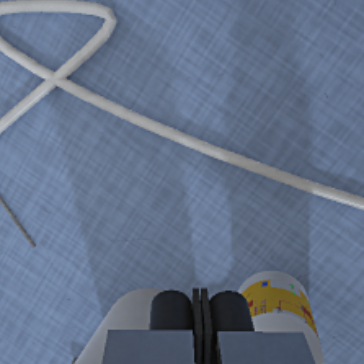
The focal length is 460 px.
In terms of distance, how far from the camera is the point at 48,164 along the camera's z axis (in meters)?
0.301

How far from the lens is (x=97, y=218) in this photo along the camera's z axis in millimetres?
302

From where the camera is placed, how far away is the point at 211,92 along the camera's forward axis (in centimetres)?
27.8

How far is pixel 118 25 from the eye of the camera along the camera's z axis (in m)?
0.279

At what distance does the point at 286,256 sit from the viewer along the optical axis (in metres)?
0.288

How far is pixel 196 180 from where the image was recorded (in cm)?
28.8

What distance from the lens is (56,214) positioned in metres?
0.306

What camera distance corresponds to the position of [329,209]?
280 millimetres

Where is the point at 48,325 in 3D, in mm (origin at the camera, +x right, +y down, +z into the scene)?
(-98, 105, 323)

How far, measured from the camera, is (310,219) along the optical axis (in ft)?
0.926
